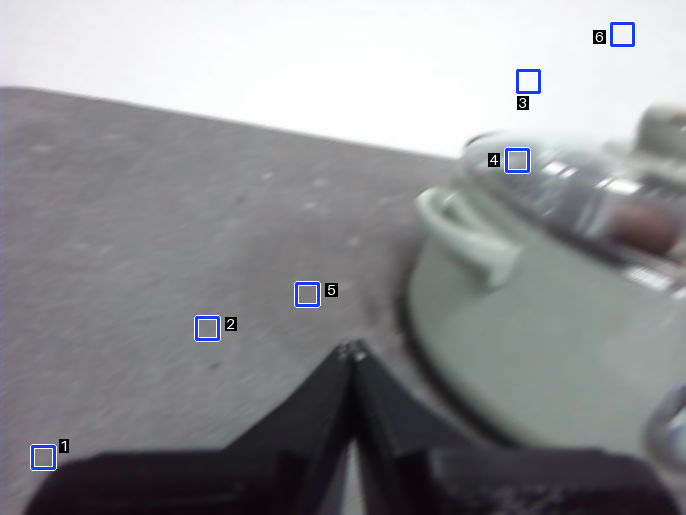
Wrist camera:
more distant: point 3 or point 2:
Point 3
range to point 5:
39.8 cm
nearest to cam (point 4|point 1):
Point 1
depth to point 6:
77.0 cm
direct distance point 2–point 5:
9.0 cm
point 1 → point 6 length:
90.5 cm
